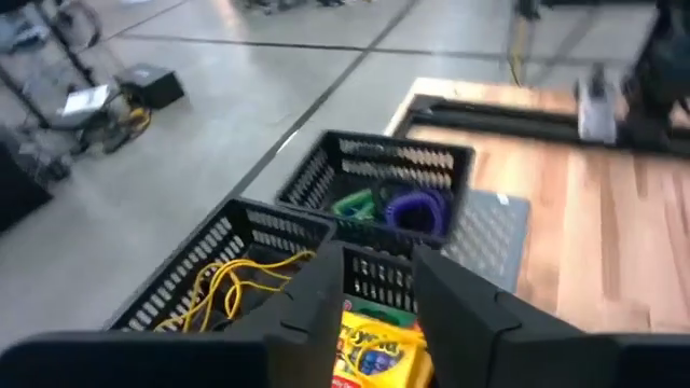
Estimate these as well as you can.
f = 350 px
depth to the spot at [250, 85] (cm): 282
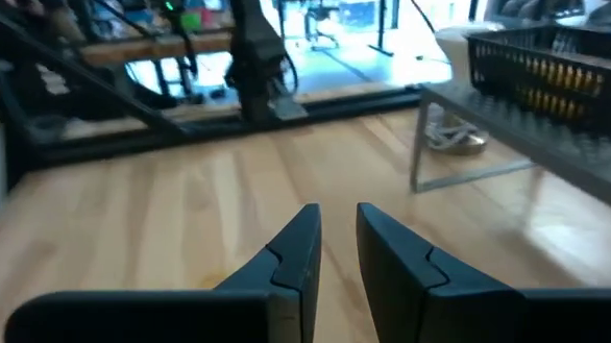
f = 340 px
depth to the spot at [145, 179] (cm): 48
